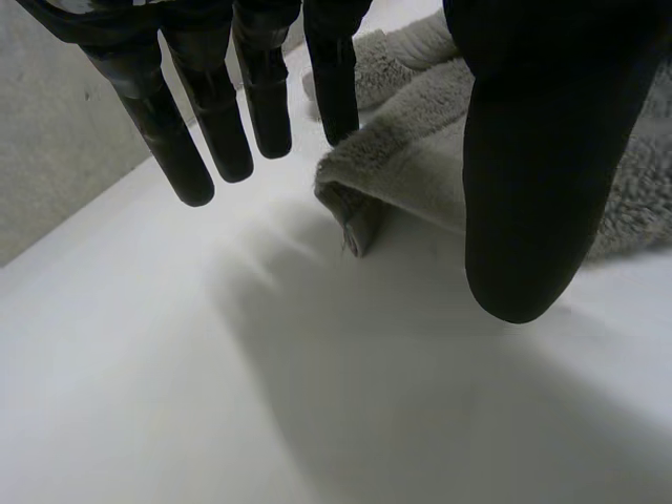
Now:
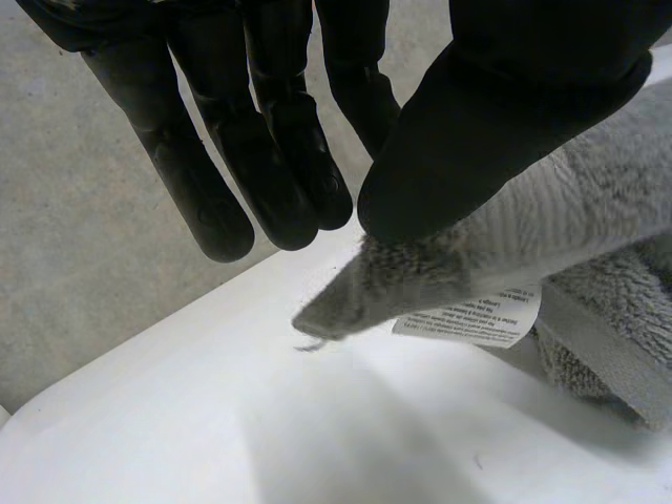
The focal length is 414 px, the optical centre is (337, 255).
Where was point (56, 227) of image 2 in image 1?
out of view
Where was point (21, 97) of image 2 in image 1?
out of view
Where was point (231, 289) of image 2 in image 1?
[143, 171]
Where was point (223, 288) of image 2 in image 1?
[134, 173]
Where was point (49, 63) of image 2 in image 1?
out of view
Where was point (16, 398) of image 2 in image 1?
out of view
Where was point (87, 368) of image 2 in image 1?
out of view
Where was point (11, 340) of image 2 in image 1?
out of view
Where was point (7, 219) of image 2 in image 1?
out of view
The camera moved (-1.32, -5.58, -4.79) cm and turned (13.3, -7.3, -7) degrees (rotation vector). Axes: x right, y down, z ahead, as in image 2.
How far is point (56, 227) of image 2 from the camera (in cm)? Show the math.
Same point in image 1: out of view, so can't triangulate
Estimated depth ≈ 55.9 cm
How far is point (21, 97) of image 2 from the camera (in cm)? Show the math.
Same point in image 1: out of view, so can't triangulate
Estimated depth ≈ 52.0 cm
